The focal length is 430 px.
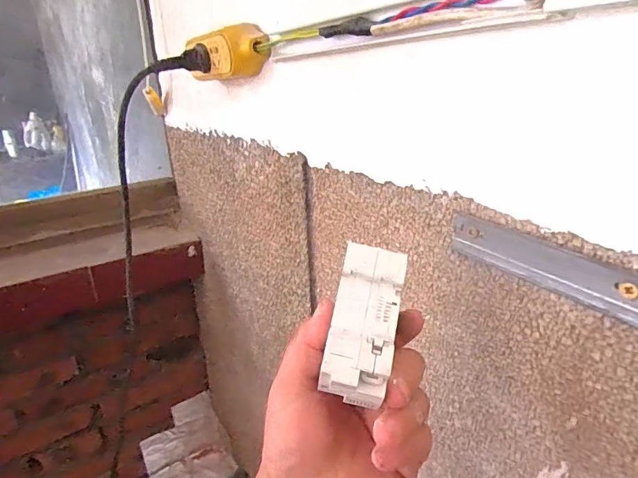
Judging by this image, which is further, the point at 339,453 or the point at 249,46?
the point at 249,46

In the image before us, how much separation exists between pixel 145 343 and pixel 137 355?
0.03 metres

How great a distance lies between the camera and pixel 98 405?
0.94m

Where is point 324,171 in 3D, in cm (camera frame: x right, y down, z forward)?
(0.6, -7.4, 47.1)

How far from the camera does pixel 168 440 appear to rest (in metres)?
1.04

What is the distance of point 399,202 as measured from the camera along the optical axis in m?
0.39

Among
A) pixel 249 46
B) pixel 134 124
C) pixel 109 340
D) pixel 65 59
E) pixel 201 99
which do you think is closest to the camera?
pixel 249 46

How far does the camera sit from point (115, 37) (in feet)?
4.85

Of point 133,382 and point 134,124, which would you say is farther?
point 134,124

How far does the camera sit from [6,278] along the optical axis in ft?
2.55

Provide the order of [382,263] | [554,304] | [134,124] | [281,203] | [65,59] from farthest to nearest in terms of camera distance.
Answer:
[65,59]
[134,124]
[281,203]
[554,304]
[382,263]

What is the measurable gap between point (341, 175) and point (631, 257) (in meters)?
0.26

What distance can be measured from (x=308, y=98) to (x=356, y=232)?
15.0cm

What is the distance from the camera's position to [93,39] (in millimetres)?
1712

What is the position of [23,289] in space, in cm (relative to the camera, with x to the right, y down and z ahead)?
(-50.3, 8.6, 73.8)

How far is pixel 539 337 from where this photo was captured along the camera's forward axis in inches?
12.34

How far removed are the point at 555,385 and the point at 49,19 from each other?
9.024 ft

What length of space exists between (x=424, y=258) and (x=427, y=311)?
0.05m

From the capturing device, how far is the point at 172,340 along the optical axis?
0.98 metres

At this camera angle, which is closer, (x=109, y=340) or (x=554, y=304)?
(x=554, y=304)

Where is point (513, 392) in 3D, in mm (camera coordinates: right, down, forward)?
(155, 122, 345)

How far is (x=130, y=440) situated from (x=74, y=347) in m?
0.28

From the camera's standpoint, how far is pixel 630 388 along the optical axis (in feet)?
0.89
